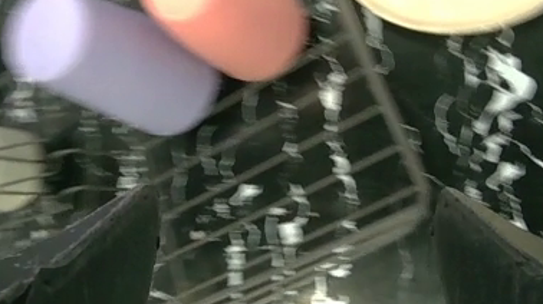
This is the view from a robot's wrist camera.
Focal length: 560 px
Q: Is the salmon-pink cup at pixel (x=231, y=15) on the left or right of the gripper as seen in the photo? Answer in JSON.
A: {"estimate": "left"}
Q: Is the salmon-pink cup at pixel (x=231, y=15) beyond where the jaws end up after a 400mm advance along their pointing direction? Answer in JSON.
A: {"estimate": false}
